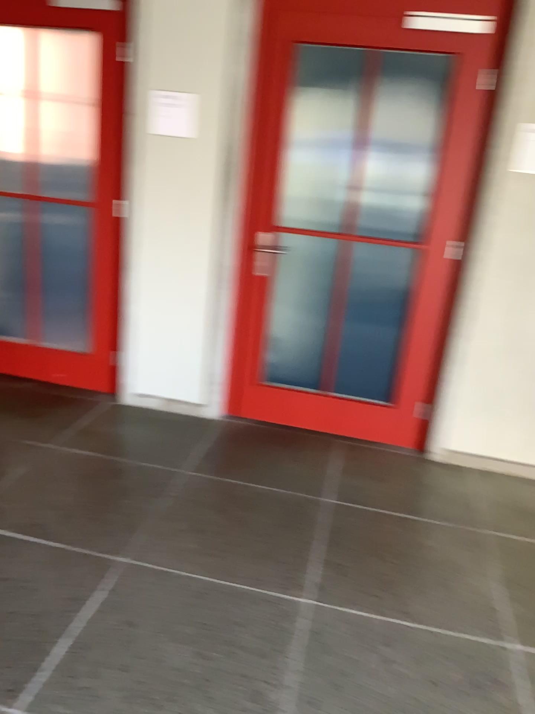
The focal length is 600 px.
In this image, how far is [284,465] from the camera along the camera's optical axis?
2.99m

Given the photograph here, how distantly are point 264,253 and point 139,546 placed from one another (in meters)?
1.64

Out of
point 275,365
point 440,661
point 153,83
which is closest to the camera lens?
point 440,661

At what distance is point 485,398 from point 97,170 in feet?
7.86

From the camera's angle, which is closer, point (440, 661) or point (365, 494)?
point (440, 661)

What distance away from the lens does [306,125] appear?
3.76 metres

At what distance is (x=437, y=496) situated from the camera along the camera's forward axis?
2855 mm

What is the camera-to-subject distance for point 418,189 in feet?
9.75

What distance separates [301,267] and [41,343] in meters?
1.73

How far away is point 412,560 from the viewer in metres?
2.35

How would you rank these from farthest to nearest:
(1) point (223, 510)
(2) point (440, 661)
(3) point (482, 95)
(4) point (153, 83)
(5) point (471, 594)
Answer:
(4) point (153, 83), (3) point (482, 95), (1) point (223, 510), (5) point (471, 594), (2) point (440, 661)

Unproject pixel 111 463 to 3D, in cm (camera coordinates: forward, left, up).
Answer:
(283, 74, -51)

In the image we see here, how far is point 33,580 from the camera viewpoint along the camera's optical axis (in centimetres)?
203

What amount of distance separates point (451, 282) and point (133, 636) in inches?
86.0

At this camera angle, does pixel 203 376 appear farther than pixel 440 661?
Yes

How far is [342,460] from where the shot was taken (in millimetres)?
3115

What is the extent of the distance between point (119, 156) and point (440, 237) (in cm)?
175

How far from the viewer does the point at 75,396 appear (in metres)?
3.53

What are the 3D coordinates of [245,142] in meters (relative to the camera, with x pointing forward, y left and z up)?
(3.03, 0.12, 1.07)

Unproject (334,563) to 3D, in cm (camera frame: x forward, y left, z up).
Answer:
(228, -25, -79)

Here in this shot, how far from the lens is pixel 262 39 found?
2.90m

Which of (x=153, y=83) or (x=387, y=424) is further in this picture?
(x=387, y=424)

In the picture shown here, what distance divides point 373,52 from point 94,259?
1812 millimetres
